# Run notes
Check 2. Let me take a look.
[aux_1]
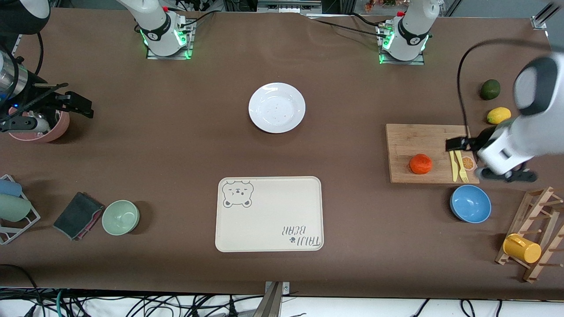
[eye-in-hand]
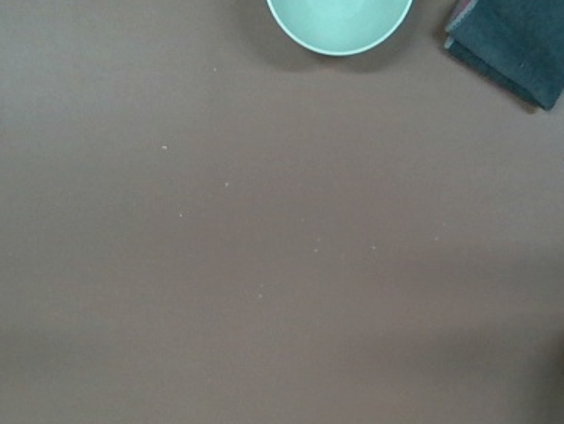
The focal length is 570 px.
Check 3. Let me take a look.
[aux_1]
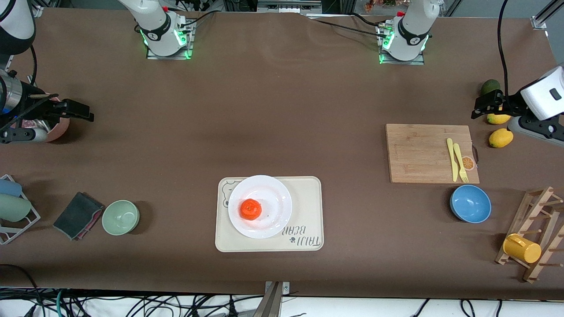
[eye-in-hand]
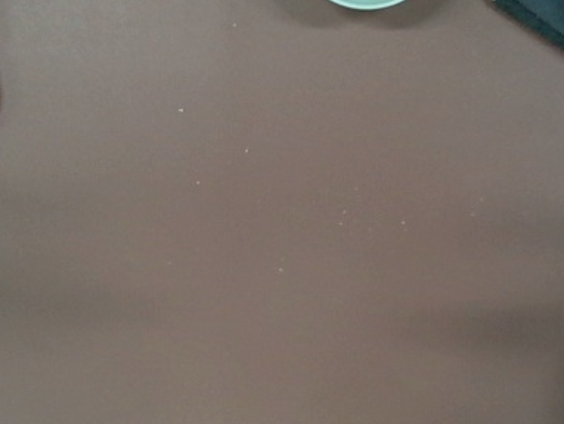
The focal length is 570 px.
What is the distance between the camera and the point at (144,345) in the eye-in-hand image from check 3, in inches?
About 22.0 inches
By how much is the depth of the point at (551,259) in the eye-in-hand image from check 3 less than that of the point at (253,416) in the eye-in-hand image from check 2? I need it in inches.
3.0 inches
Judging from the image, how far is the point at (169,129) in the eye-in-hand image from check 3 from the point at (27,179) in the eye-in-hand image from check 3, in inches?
About 5.7 inches
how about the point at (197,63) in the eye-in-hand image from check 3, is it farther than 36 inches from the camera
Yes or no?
No
